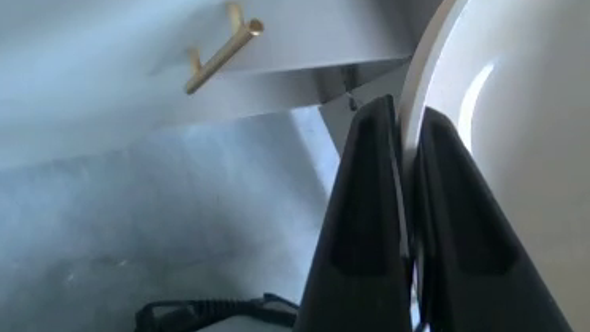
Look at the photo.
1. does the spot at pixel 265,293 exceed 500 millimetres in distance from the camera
Yes
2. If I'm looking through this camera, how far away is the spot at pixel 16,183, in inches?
Close to 32.7 inches.
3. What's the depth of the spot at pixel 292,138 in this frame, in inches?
The camera is 42.2 inches from the spot at pixel 292,138.
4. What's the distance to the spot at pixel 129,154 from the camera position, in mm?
The spot at pixel 129,154 sits about 917 millimetres away.
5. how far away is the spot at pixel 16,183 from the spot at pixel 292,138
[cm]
It's about 48.2 centimetres.
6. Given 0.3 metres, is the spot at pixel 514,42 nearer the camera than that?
Yes
